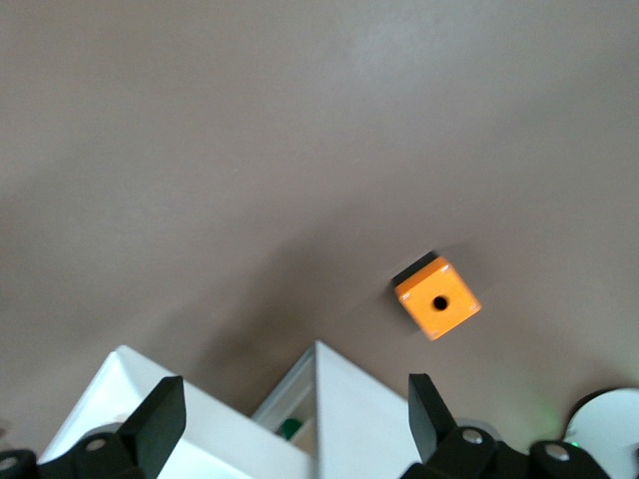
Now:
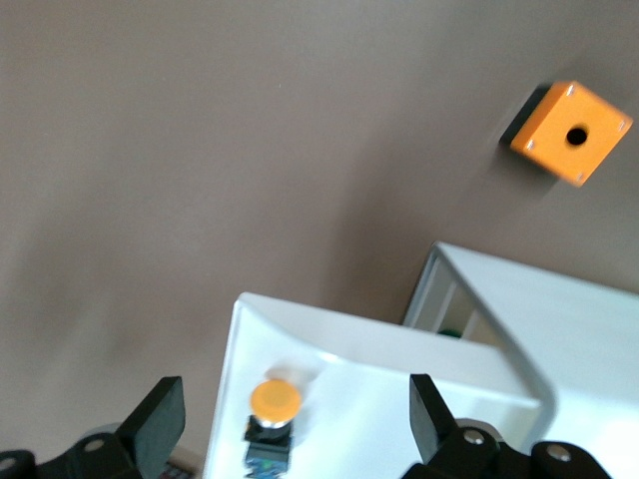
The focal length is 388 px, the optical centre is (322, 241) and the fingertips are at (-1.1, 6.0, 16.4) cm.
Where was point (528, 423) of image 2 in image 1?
out of view
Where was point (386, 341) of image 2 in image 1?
[227, 427]
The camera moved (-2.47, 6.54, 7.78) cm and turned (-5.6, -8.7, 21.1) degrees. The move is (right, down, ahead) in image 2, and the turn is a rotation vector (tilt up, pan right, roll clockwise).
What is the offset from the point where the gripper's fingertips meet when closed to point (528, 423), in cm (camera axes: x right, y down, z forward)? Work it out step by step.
Match in image 1: out of view, so can't triangulate
Depth by eye ~ 24.7 cm
Right of the camera ~ 13.3 cm
Down from the camera ~ 11.8 cm
From the fingertips = (right, down, depth) - fingertips = (13.3, 11.8, 24.7) - (-1.1, 6.0, 16.4) = (14.4, 5.8, 8.3) cm
Between the fingers? no
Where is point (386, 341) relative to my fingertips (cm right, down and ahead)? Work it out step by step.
Match in image 1: (227, 427)
Lens distortion: small
Corrected for the turn = (227, 427) rotated by (5.6, 8.7, -21.1) degrees = (351, 391)
Disparity in y = 391 - 341 = 50 px
Pixels from centre = 391 - 241 = 150 px
Depth = (focal length * move down - pixels from centre * move ahead) / disparity = (388 * 6.54 - 150 * 7.78) / 50 = (2537.52 - 1167) / 50 = 1370.52 / 50 = 27.4 cm
Right of the camera ~ 4.6 cm
Down from the camera ~ 7.2 cm
From the fingertips = (right, down, depth) - fingertips = (4.6, 7.2, 27.4) - (-1.1, 6.0, 16.4) = (5.7, 1.2, 11.0) cm
Between the fingers? no
